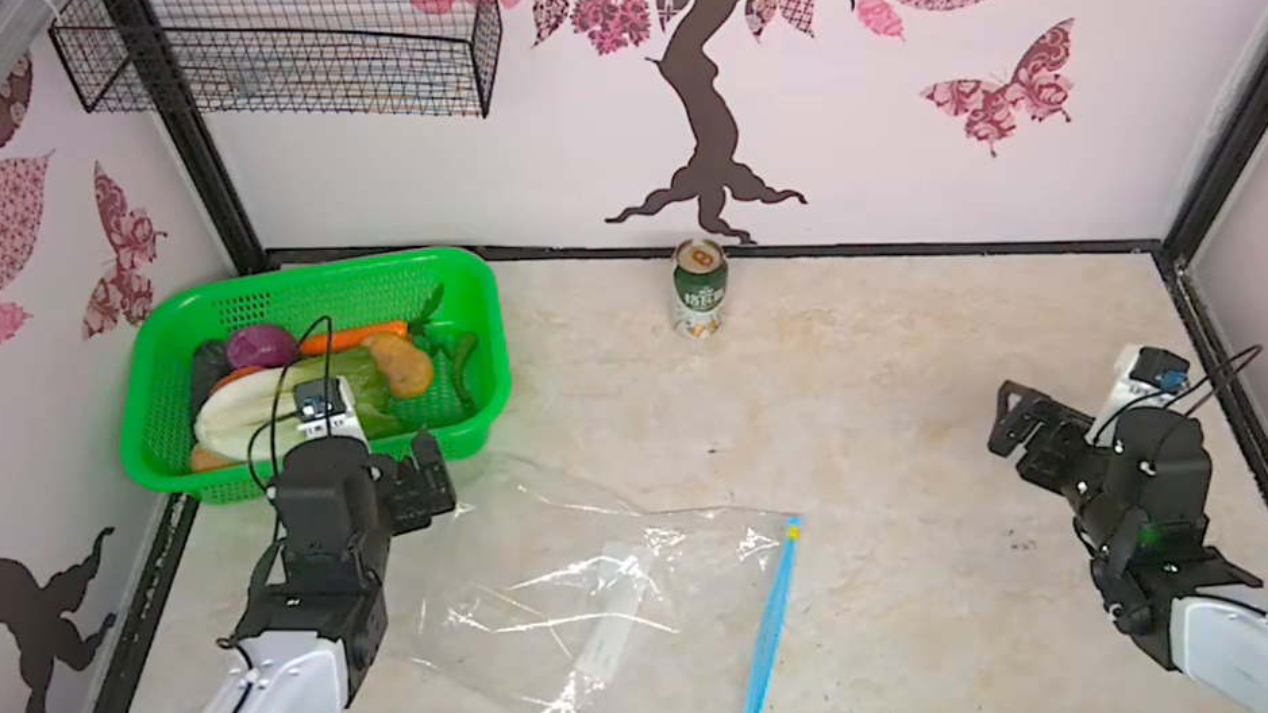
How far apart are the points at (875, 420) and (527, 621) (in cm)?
43.8
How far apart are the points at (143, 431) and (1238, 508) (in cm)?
111.1
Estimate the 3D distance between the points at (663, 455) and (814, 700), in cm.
29.9
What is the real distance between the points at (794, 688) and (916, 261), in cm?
58.5
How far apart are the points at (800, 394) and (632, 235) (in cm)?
31.4
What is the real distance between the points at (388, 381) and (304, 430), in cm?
31.0
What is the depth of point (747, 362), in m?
1.135
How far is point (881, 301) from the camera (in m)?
1.193
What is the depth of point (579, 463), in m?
1.050
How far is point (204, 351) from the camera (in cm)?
108.2
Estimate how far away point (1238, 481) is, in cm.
102.8
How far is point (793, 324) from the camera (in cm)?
116.8
